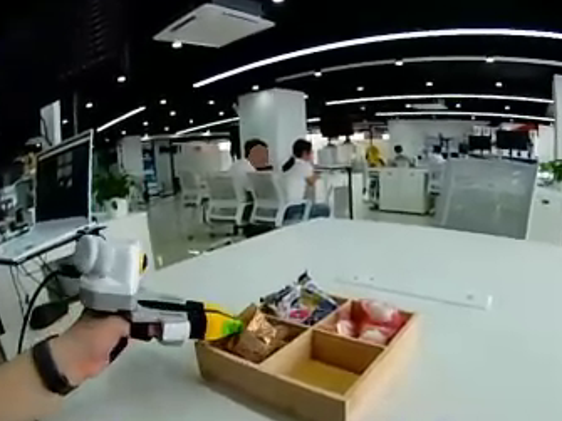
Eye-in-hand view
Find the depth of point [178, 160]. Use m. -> 5.86 meters
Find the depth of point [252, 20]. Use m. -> 3.18 meters
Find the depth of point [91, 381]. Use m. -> 0.39 meters
